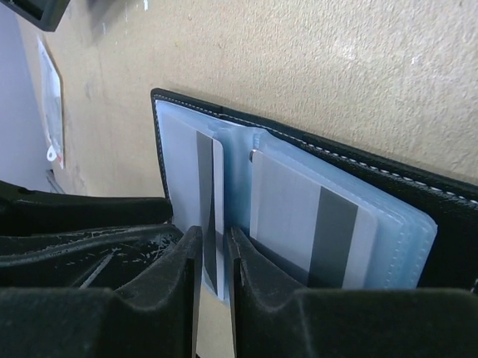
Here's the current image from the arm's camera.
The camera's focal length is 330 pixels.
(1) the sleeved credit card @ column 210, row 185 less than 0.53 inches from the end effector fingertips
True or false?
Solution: false
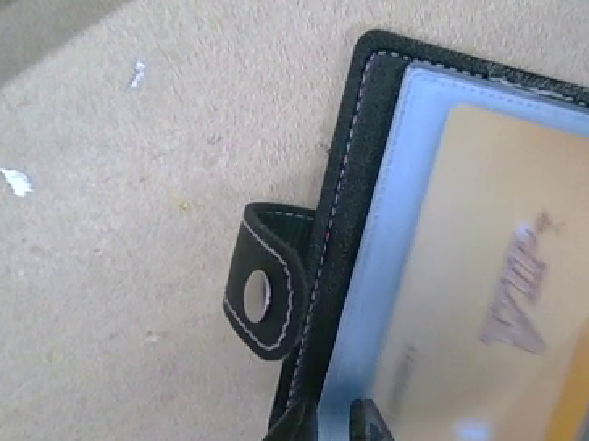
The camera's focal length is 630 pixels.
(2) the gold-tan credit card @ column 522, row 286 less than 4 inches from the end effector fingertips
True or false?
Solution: true
